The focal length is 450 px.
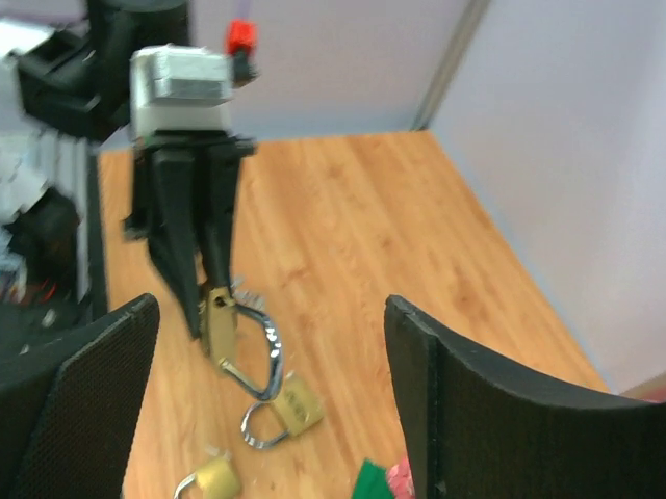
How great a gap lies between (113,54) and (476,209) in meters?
0.746

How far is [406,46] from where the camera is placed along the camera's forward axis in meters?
0.889

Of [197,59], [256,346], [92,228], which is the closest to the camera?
[197,59]

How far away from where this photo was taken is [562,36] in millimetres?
719

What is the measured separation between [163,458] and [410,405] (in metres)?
0.493

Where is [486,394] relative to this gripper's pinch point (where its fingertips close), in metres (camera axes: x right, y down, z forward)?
(0.045, 0.005, -0.073)

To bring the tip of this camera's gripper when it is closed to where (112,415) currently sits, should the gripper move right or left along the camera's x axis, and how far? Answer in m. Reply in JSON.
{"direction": "left", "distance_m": 0.033}

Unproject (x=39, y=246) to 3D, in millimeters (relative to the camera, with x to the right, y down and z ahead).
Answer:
(-356, -3, 509)

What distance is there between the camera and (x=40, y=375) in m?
0.076

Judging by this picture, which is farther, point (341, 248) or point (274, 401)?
point (341, 248)

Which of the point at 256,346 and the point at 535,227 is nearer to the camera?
the point at 256,346

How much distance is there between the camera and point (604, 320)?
0.723 m

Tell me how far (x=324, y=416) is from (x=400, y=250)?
1.062 ft

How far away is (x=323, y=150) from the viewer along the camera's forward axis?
905mm

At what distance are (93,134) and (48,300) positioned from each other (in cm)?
36.4

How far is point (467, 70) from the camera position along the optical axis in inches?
35.72

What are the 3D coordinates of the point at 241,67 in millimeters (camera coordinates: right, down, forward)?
(-52, -103, 248)

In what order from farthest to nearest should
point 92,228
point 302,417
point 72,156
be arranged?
1. point 72,156
2. point 92,228
3. point 302,417

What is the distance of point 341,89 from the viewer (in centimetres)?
91.5

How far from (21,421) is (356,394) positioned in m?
0.578

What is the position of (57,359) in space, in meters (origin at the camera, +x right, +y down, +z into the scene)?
(-0.055, 0.022, 0.084)

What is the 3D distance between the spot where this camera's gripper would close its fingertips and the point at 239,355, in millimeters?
498

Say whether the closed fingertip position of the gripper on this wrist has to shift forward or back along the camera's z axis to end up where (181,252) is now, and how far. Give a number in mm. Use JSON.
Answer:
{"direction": "forward", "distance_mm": 127}

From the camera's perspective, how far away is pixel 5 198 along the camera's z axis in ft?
1.538

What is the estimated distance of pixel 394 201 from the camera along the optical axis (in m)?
0.860

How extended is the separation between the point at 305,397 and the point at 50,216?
390 mm
